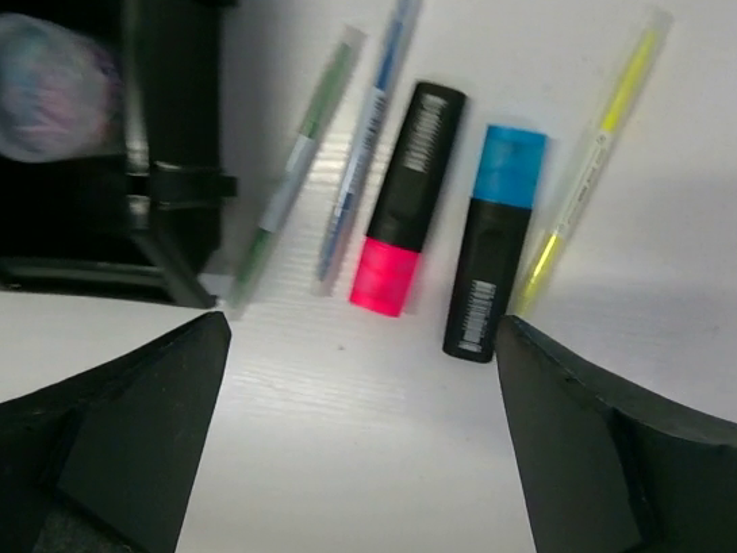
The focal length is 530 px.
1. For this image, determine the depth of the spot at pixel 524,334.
Approx. 12.6 cm.
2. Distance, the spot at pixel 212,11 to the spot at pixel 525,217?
Approx. 16.8 cm.
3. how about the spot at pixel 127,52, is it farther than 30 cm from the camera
No.
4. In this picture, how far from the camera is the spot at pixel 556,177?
Approx. 23.1 cm.
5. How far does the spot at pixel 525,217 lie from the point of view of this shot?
Approx. 22.7 cm.
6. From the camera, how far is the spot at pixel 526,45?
Approx. 22.5 cm.
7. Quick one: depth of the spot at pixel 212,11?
Approx. 23.8 cm.
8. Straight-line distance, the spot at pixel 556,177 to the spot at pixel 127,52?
Approx. 17.7 cm.
